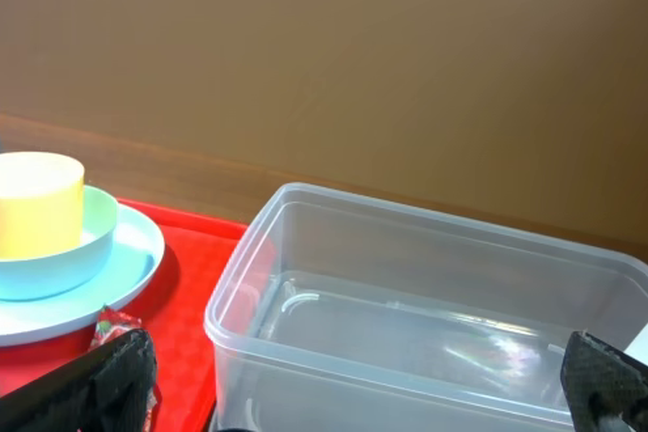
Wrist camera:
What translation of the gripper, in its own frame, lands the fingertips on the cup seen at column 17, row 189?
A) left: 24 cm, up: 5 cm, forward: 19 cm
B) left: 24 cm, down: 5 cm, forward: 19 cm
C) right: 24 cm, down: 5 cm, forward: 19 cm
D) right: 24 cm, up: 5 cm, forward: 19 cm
B
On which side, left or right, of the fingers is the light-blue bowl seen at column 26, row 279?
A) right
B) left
B
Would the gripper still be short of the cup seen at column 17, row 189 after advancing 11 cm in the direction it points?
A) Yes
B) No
A
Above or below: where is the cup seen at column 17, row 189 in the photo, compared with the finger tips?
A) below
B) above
B
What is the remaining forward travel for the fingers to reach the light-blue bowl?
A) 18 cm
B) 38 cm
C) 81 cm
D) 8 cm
A
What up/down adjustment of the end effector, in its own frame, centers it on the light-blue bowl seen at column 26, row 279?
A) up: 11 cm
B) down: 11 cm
B
